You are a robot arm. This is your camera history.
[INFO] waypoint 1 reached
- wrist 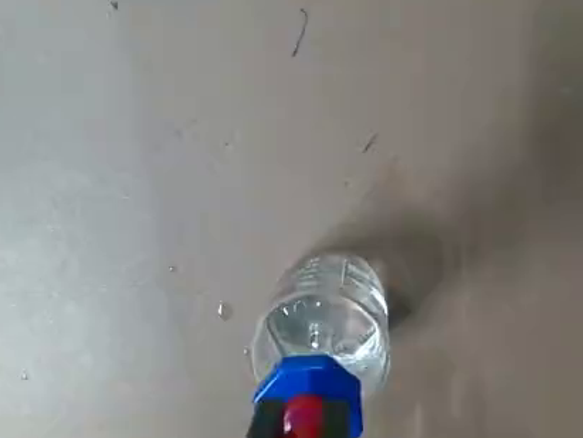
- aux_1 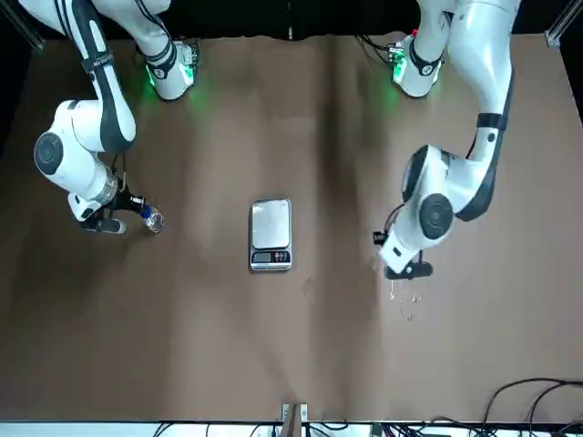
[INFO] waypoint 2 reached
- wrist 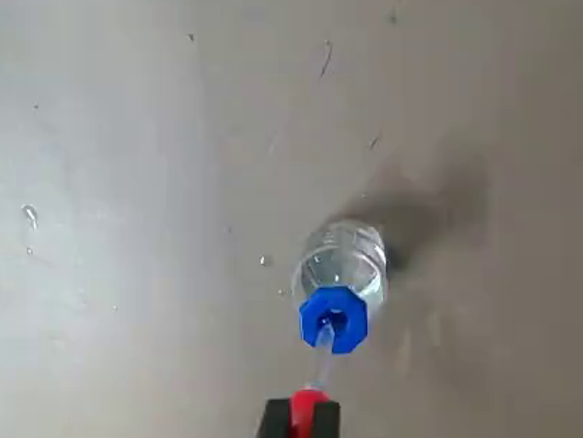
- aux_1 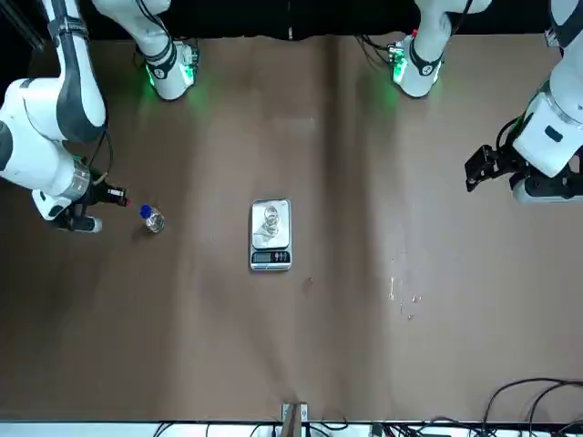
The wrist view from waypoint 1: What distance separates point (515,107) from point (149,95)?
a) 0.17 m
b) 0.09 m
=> a
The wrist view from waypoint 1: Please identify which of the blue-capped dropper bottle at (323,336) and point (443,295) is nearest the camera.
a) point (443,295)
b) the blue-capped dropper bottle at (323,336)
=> b
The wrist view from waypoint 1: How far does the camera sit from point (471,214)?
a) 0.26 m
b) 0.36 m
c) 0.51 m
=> a
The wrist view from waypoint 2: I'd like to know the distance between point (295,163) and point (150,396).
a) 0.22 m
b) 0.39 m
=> a
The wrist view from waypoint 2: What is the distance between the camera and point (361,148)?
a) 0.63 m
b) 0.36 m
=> b
